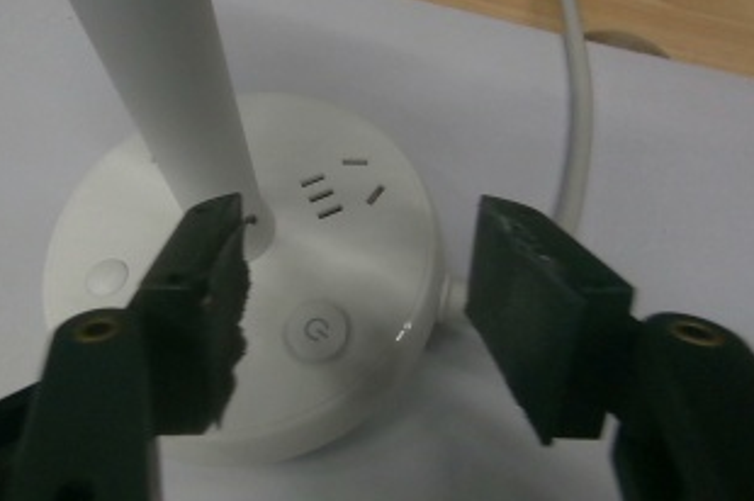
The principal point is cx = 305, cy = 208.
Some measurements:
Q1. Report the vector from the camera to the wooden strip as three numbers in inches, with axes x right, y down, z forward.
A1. (8.2, -3.4, 9.9)

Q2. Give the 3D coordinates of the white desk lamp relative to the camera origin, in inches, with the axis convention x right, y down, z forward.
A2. (0.4, 0.5, 5.8)

